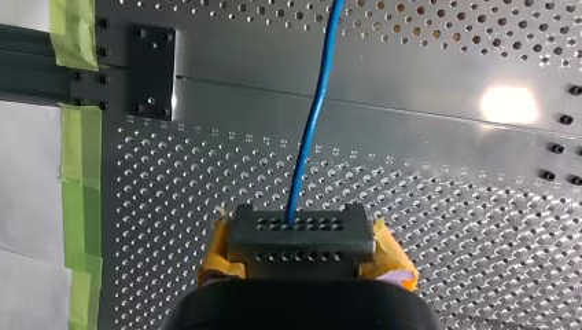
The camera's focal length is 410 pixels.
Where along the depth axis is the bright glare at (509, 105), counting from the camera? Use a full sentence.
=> The bright glare at (509, 105) sits 42.9 centimetres from the camera.
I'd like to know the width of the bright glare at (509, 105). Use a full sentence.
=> A gripper closing on the bright glare at (509, 105) needs an opening of about 3.6 centimetres.
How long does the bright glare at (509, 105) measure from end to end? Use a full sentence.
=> The maximum extent of the bright glare at (509, 105) is roughly 5.6 centimetres.
